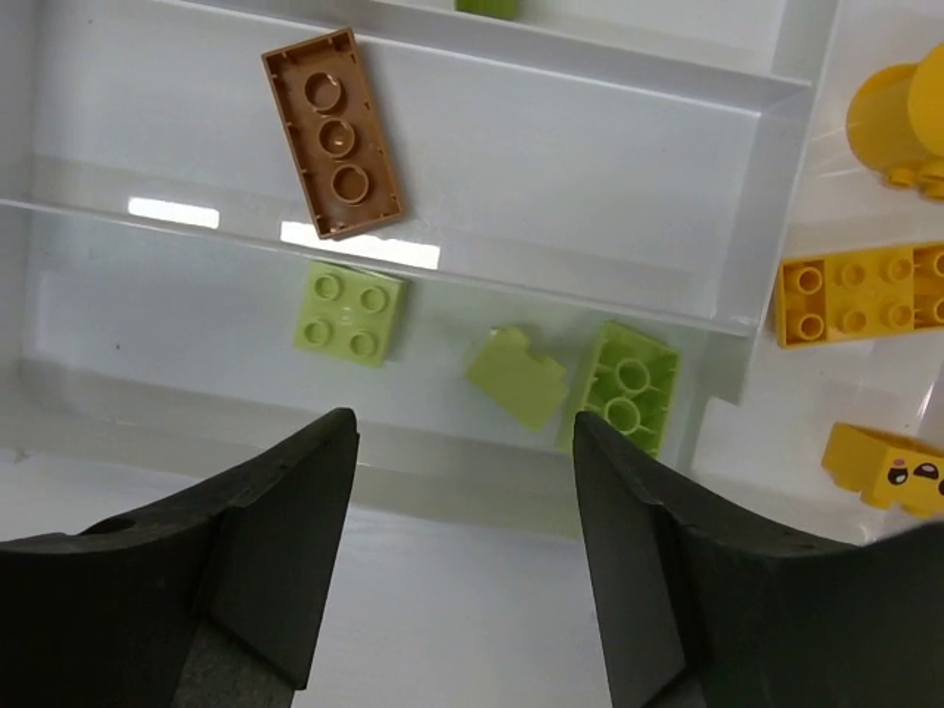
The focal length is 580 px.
When adding a border on one side to centre the square lime brick located at <627, 372>, which side gets the border, right or left?
[A] left [B] right
[B]
Which way, right or left, would the lime green brick located at <348, 306> travel in the picture if someone kicked it straight away from the square lime brick located at <627, 372>?
[A] left [B] right
[A]
